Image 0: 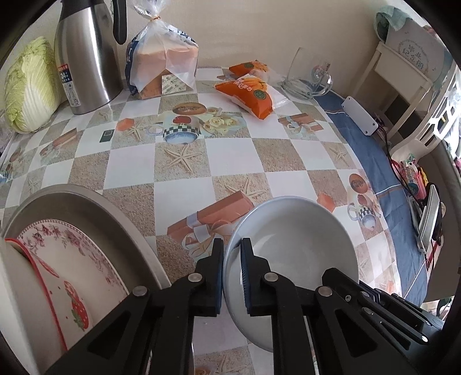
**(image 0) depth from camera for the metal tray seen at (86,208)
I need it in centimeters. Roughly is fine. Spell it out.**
Eleven centimetres.

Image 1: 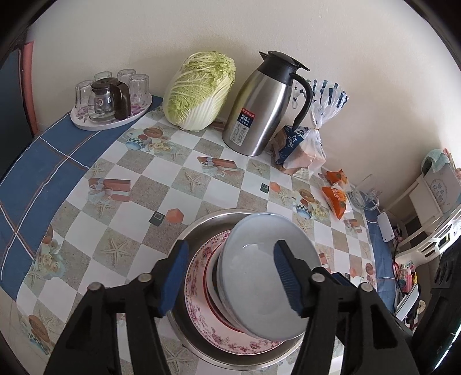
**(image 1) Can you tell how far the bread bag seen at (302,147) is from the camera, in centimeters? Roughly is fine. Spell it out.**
Thirty-nine centimetres.

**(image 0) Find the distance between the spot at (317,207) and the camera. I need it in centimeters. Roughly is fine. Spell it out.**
Thirteen centimetres.

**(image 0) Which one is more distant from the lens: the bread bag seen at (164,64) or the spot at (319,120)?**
The spot at (319,120).

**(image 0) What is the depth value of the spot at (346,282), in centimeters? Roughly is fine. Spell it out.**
Eleven centimetres.

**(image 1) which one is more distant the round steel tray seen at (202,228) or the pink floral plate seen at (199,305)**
The round steel tray.

